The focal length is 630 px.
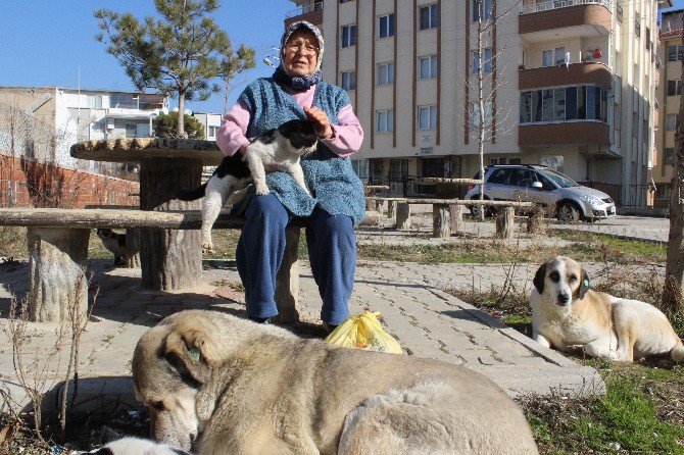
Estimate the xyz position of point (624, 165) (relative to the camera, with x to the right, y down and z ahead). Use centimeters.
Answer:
(1791, -392, 3984)

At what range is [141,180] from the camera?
256 inches

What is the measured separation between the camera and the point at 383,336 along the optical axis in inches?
149

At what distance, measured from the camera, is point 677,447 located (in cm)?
333

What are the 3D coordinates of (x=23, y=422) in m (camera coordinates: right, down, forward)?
(-1.63, 1.00, 3.22)

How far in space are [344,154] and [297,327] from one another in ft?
4.69

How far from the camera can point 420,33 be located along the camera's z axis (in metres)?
41.6

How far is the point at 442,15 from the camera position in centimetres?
4044

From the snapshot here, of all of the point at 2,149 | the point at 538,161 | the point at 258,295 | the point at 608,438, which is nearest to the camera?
the point at 608,438

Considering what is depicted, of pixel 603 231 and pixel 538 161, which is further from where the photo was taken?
pixel 538 161

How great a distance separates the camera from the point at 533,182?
77.9 feet

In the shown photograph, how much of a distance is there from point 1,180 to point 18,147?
6.12 feet

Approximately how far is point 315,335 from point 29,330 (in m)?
2.14

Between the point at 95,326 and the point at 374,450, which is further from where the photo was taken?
the point at 95,326

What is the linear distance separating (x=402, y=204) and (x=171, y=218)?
14.4m

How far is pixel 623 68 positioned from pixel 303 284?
38994 mm

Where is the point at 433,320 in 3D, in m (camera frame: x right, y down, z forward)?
(0.83, 0.85, 5.71)

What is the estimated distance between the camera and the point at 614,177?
131 feet

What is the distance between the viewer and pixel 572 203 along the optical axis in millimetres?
22797

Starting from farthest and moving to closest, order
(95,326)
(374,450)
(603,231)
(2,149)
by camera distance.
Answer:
(603,231) → (2,149) → (95,326) → (374,450)

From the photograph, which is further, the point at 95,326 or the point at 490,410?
the point at 95,326

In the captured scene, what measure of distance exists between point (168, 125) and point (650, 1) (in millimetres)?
36599

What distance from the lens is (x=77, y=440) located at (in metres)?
3.17
